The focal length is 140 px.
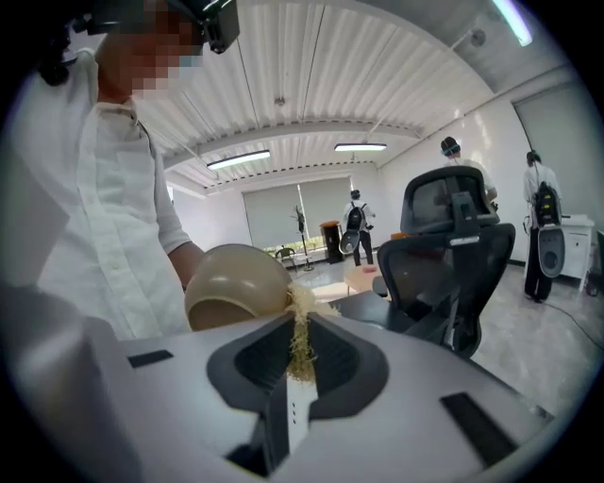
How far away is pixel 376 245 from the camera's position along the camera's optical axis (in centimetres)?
415.0

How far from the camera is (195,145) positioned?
1.79m

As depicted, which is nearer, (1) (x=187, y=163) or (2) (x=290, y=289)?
(2) (x=290, y=289)

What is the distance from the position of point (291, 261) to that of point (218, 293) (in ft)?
12.64

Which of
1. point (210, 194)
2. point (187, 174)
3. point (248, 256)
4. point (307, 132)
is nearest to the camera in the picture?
point (248, 256)

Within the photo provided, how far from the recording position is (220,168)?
9.163 ft

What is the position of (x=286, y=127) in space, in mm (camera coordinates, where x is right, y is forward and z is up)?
(-304, 1967, 1868)

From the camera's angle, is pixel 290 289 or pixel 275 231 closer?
pixel 290 289

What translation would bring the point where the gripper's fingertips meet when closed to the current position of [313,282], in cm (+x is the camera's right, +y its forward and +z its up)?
(19.3, 280.9, -81.0)

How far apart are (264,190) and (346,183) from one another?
96.30 inches

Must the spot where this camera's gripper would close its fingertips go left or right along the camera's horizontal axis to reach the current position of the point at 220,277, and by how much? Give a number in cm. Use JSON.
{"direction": "left", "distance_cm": 5.2}

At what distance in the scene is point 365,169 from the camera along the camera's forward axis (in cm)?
397.5

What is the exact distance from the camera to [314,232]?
406.4 centimetres

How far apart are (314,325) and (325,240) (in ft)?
12.24

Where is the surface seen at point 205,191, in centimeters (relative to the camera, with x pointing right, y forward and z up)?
(-280.7, 342.0, 139.6)

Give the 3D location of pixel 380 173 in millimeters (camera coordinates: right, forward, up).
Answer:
(2449, 4032, 2212)

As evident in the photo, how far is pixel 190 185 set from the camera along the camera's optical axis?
2.80 meters

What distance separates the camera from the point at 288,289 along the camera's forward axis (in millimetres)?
118

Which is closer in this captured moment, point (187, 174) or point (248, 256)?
point (248, 256)

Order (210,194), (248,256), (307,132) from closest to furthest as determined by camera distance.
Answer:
1. (248,256)
2. (307,132)
3. (210,194)

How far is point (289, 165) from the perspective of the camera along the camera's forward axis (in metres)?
3.54

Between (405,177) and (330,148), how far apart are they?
2.15 m

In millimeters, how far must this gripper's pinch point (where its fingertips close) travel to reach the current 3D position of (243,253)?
62

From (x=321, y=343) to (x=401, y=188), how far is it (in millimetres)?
4534

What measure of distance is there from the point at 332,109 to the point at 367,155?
2.22 meters

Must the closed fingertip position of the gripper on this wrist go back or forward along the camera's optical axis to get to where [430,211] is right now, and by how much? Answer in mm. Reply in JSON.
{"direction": "forward", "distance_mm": 227}

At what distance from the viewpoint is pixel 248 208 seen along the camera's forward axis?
149.83 inches
